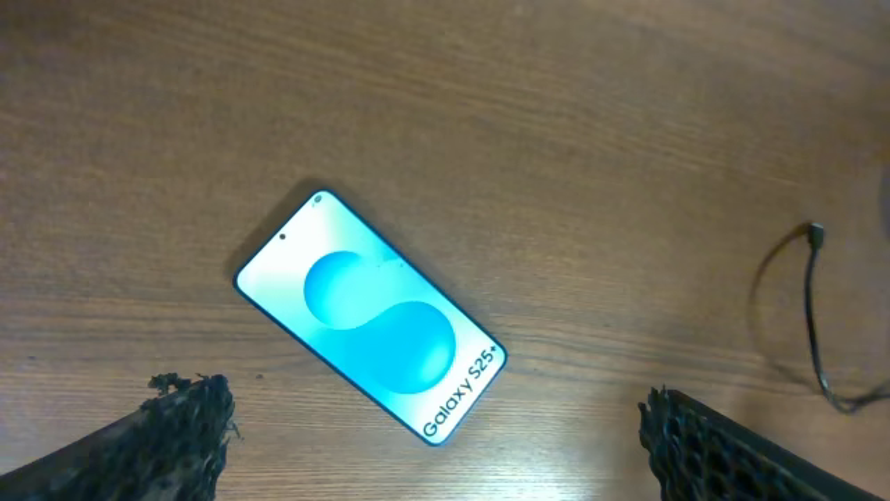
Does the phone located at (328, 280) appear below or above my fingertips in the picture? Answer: In the picture, the phone located at (328, 280) is above the fingertips.
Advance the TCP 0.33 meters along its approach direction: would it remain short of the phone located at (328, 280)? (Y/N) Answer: N.
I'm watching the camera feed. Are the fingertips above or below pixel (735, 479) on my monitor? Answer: In the image, the fingertips are above pixel (735, 479).
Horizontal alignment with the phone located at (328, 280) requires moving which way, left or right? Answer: Left, that's it.
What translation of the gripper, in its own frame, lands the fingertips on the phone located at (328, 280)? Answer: Shift 0.066 meters left, 0.055 meters down and 0.152 meters forward.
